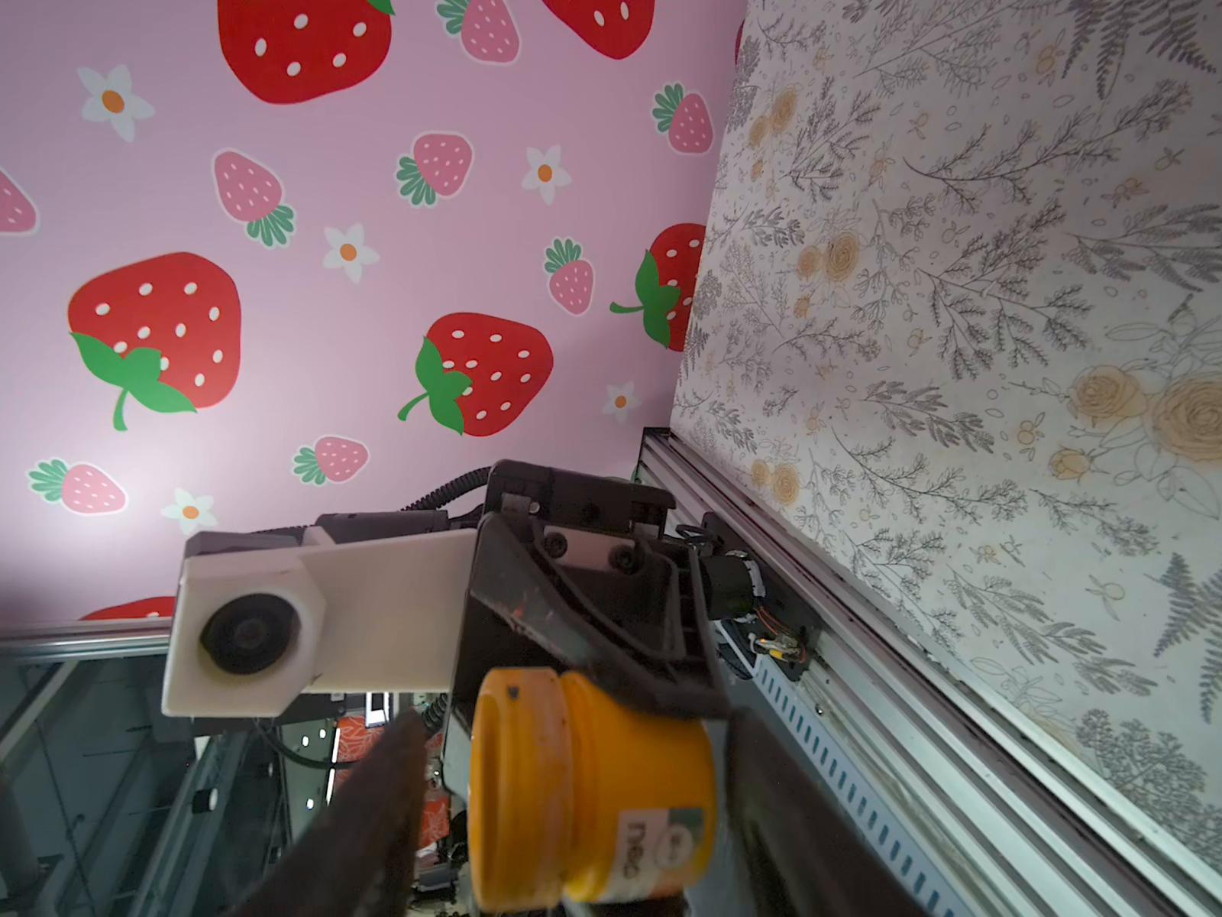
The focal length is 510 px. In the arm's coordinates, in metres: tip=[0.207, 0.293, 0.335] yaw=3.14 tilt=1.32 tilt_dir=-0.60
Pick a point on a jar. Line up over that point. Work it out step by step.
Jar: pixel (593, 794)
Going straight down, the gripper lands at: (575, 743)
Error right in the picture ~ 0.012 m
Error up in the picture ~ -0.002 m
Picture right, in the arm's axes = (cos(yaw), sin(yaw)) = (cos(3.14), sin(3.14)) = (-1.000, 0.002)
Picture up, in the arm's axes = (-sin(yaw), cos(yaw)) = (-0.002, -1.000)
Move = error right * picture right + error up * picture up = 0.012 * (-1.000, 0.002) + (-0.002) * (-0.002, -1.000) = (-0.012, 0.002) m
New position = tip + move = (0.207, 0.293) + (-0.012, 0.002) = (0.195, 0.295) m
Distance to move = sqrt((-0.012)**2 + 0.002**2) = 0.012 m
Lined up before the move (within 0.02 m)? 0.012 < 0.02, so yes
